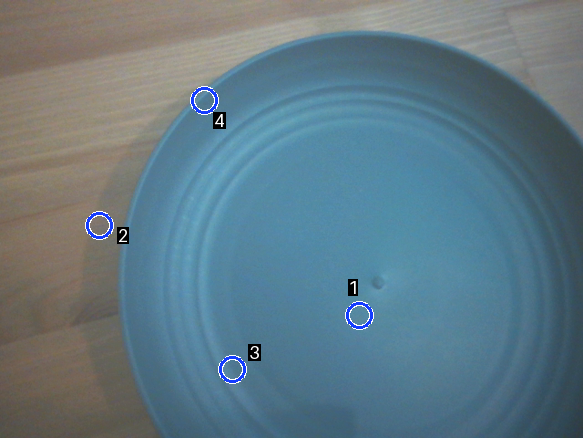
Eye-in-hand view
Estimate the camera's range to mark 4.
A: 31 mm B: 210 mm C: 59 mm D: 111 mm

B: 210 mm

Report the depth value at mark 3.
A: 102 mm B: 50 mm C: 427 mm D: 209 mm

D: 209 mm

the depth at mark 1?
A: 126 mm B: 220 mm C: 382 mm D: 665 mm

B: 220 mm

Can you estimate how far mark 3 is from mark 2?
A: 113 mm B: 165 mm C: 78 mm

C: 78 mm

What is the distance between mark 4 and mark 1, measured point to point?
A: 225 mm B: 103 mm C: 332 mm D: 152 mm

B: 103 mm

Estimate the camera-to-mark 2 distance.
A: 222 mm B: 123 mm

A: 222 mm

